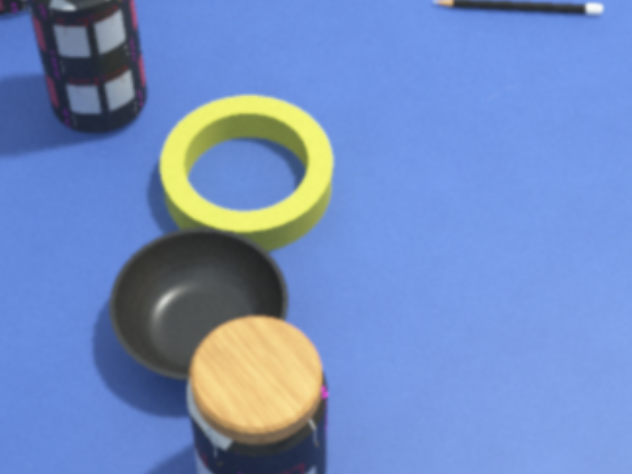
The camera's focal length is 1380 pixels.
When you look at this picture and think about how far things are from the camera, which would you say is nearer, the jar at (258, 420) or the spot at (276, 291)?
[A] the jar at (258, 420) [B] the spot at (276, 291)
A
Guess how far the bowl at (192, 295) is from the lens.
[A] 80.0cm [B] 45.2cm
A
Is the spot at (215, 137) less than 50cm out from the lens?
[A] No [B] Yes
A
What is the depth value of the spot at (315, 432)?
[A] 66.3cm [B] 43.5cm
A
